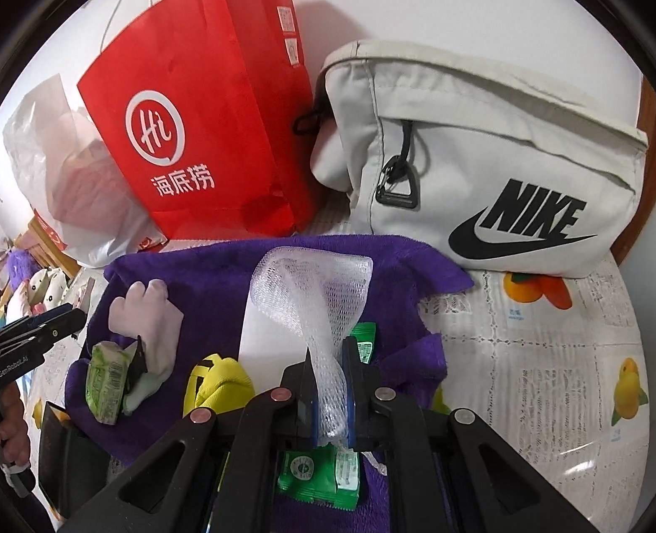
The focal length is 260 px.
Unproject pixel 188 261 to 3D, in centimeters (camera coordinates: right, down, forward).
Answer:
(-14.2, -0.6, 23.4)

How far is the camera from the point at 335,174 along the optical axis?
214mm

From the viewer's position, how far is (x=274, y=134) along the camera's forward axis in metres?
0.19

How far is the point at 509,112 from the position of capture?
11.6cm

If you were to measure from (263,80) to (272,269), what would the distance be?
0.14 m

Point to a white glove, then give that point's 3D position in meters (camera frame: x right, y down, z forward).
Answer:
(152,320), at (-0.153, 0.045, 0.183)

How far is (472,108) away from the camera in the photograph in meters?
0.12

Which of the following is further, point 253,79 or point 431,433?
point 253,79

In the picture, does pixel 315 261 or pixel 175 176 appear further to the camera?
pixel 175 176

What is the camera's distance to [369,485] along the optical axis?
0.329 feet

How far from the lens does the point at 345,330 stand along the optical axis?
5.03 inches

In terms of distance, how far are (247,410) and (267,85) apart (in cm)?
20.8

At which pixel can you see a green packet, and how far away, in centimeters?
(322, 475), 10.9 centimeters

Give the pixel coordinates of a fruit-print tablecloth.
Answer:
[556,370]

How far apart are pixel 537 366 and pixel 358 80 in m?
0.25

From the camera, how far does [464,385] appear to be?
0.490ft

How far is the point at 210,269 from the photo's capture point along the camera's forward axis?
9.35 inches

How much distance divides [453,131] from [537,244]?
0.363 feet

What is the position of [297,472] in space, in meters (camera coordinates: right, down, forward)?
(-0.018, 0.118, 0.113)

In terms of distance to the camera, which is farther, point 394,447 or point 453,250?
point 453,250
